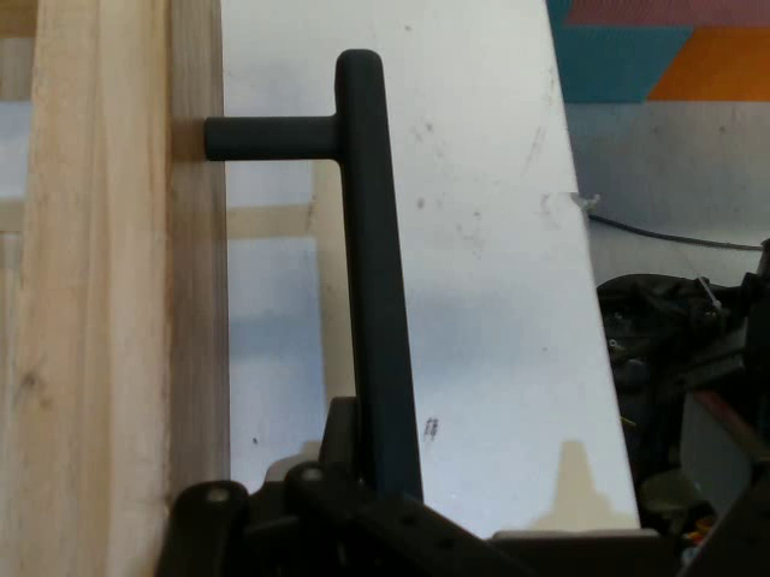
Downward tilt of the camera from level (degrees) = 70
